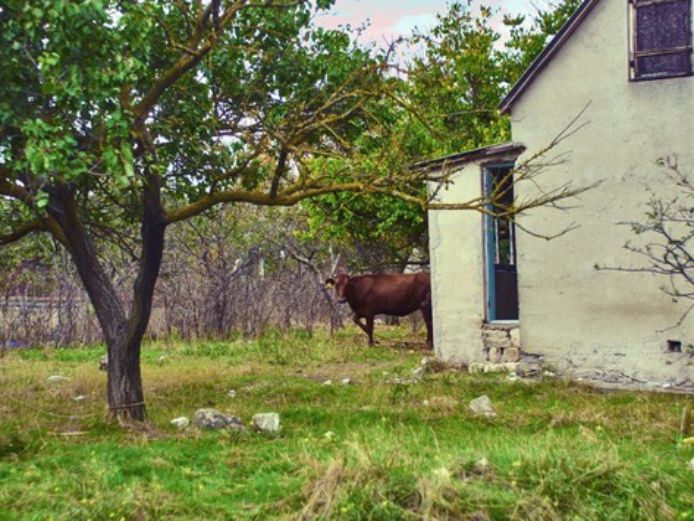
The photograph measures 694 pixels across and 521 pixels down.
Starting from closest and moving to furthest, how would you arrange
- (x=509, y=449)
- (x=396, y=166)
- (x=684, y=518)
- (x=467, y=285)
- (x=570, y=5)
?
1. (x=684, y=518)
2. (x=509, y=449)
3. (x=396, y=166)
4. (x=467, y=285)
5. (x=570, y=5)

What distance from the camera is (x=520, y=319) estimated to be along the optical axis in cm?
1191

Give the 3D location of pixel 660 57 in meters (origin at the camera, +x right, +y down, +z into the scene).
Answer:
(4.14, -2.67, 10.68)

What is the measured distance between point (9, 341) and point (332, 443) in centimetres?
1082

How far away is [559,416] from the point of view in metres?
8.27

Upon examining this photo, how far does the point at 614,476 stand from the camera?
17.7ft

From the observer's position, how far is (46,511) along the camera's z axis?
17.6ft

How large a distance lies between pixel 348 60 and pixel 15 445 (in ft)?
18.7

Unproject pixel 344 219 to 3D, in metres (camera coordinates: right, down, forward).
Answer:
(-0.06, -0.89, 17.71)

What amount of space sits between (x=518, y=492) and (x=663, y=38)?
24.9 ft

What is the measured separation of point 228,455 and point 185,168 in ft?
15.1

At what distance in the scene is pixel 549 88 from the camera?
11.6 metres

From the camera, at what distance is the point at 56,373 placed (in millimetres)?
12238

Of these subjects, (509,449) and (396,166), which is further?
(396,166)

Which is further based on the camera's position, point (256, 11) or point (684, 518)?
point (256, 11)

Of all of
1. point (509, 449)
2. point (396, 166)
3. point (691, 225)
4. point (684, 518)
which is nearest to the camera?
point (684, 518)

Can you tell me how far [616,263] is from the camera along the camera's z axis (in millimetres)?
10866

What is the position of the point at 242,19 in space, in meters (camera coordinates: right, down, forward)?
(-1.26, -2.90, 9.88)

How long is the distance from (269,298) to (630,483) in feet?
44.9

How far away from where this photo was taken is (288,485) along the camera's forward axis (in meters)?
5.76

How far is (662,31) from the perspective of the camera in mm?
10711

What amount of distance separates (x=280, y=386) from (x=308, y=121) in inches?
168
